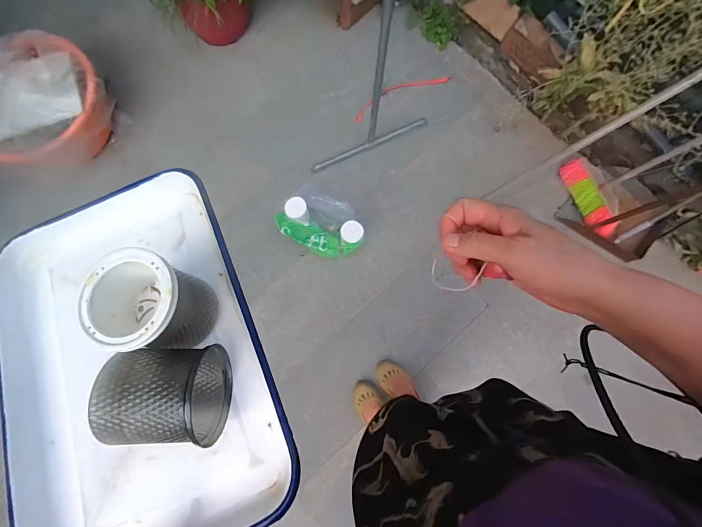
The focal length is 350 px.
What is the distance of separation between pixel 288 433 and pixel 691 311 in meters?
0.357

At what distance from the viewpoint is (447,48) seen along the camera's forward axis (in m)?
1.575

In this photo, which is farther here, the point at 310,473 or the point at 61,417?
the point at 310,473

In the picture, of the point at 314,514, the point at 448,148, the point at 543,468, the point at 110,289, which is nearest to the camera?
the point at 543,468

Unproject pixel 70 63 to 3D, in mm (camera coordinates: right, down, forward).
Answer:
(-1058, -753, 1251)

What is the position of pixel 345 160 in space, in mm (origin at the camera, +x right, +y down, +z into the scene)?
(-24, -431, 1448)

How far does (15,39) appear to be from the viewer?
1285mm

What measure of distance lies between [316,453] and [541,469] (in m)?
1.166

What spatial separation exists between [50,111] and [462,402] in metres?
1.673

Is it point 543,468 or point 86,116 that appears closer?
point 543,468

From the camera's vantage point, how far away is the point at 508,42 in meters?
1.428

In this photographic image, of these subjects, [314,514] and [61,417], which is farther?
[314,514]

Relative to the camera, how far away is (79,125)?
122.8cm

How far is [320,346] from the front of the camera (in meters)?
1.345

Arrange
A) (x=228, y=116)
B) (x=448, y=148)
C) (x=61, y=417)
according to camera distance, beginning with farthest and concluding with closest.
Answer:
(x=448, y=148), (x=228, y=116), (x=61, y=417)

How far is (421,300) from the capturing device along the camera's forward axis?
1.378m

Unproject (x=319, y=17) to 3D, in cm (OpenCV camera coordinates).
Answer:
(-14.4, -109.4, 152.8)

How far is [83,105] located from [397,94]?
1242 mm

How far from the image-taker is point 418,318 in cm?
137.4

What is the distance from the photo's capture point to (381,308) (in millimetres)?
1381

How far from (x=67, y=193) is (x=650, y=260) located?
93.10 inches

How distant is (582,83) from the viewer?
121.2 cm

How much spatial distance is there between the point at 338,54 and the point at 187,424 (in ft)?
5.447
